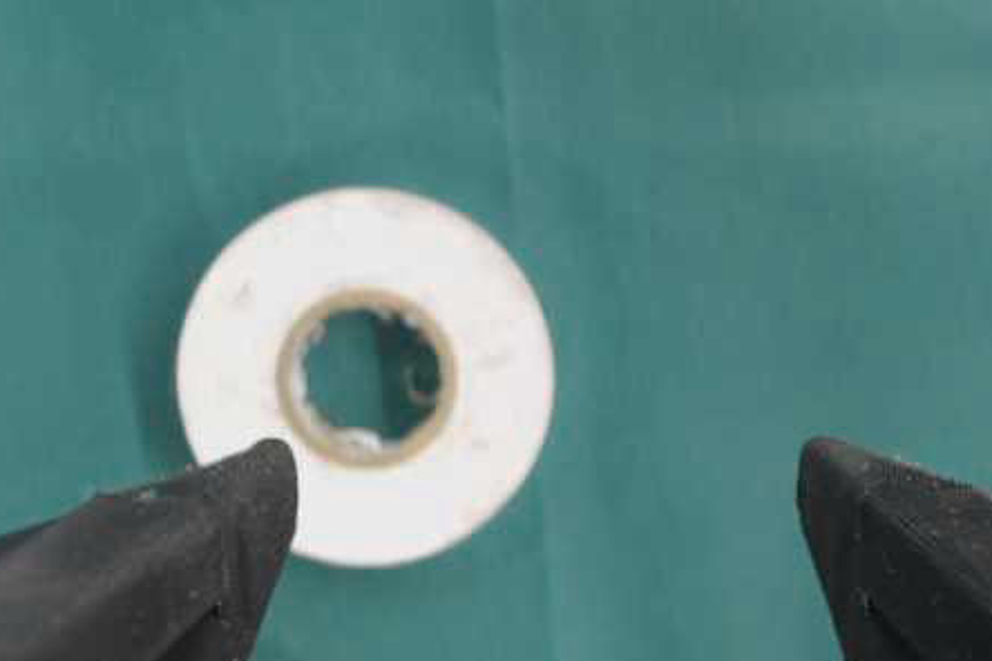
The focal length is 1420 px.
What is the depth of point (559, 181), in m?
0.308
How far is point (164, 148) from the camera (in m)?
0.304
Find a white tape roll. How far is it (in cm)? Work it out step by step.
Pixel: (342, 248)
Endpoints: (230, 242), (506, 499)
Size in pixels = √((506 − 230)² + (499 − 242)²) = 377 px
Physical size ≈ 7.7 cm
Distance = focal length × physical size / size in pixels = 1420 × 7.7 / 377 = 29.0 cm
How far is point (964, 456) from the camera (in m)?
0.316
